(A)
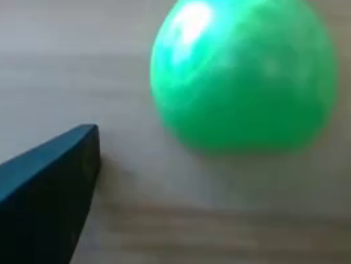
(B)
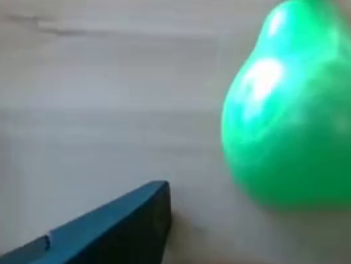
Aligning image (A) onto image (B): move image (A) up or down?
Down
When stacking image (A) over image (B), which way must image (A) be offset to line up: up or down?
Down
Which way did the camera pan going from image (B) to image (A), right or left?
Right
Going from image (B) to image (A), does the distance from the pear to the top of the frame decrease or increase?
Decrease
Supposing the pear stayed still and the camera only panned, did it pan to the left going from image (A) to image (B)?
Yes
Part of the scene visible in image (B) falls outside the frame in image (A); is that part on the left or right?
Left
